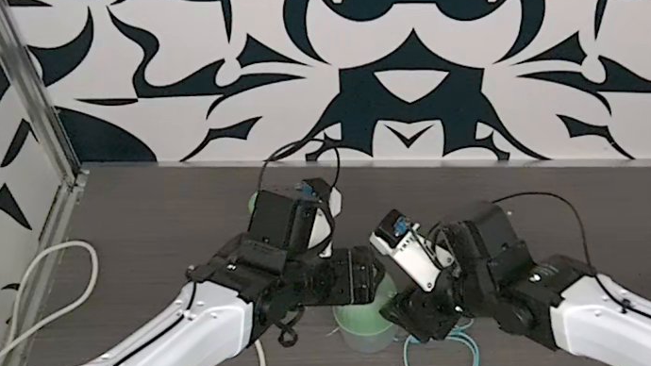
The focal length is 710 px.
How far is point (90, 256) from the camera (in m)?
1.059
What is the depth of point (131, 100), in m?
1.153
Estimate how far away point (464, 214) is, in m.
0.695
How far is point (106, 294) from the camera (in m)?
1.035
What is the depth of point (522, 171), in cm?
124.8
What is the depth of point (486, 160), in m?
1.256
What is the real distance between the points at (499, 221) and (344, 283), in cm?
19.7
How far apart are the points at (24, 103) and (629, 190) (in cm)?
101.0
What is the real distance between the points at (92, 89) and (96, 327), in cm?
38.7
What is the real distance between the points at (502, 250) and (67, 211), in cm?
82.9
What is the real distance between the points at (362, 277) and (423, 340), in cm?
10.0
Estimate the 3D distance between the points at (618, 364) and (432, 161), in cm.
70.5
